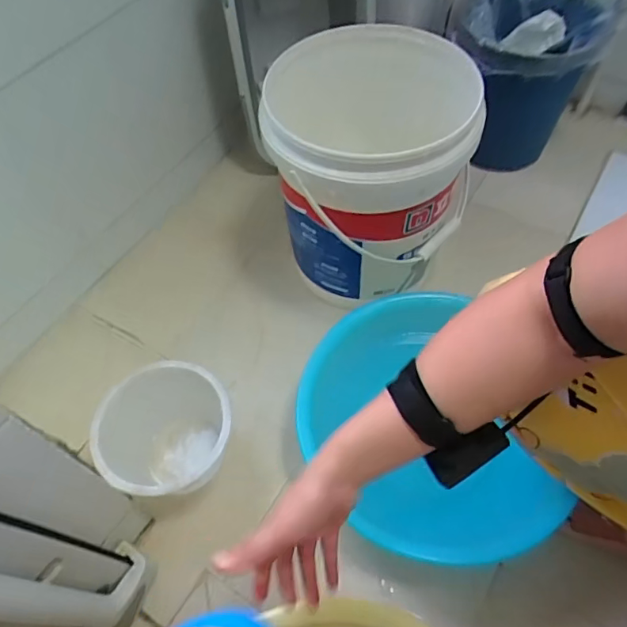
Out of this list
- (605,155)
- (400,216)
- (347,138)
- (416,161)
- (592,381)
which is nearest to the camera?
(592,381)

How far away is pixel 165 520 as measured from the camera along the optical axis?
29.04 inches

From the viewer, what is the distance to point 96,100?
1218 mm

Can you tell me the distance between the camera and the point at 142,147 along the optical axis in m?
1.27

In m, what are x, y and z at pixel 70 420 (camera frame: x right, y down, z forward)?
(-0.399, 0.177, 0.844)

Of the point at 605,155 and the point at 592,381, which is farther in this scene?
the point at 605,155

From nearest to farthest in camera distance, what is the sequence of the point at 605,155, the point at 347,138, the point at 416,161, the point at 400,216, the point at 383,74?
1. the point at 416,161
2. the point at 400,216
3. the point at 383,74
4. the point at 347,138
5. the point at 605,155

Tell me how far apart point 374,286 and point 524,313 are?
0.51m

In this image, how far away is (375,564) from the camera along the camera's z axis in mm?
709

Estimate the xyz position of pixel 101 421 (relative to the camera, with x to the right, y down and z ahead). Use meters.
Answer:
(-0.295, 0.151, 0.715)

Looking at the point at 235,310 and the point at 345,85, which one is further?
the point at 235,310

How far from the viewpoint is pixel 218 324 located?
1.00 m

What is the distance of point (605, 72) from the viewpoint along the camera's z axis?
108.7cm

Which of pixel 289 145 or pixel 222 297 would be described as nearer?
pixel 289 145

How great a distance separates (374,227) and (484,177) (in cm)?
51.2

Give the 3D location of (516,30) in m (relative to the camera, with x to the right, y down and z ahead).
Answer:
(0.397, -0.554, 1.003)

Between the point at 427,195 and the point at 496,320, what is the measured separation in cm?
35.8

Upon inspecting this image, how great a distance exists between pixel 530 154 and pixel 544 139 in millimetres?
39

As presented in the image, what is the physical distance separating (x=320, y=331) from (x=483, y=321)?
0.65 m

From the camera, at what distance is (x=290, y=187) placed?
2.402 feet

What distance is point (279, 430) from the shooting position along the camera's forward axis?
2.553 ft

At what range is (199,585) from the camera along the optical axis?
694mm

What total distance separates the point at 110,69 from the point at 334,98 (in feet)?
2.02
